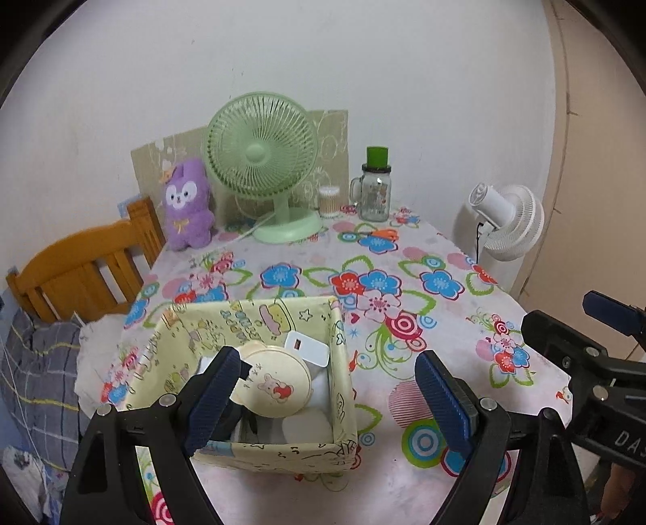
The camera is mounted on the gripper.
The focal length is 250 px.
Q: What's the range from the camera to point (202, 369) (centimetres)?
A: 27.6cm
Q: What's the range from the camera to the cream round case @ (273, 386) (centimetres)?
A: 21.2cm
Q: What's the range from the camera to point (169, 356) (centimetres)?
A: 22.4cm
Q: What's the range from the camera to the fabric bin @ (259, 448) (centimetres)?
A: 13.1cm
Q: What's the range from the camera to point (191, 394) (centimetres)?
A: 7.3cm
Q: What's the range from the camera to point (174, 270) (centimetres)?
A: 48.2cm
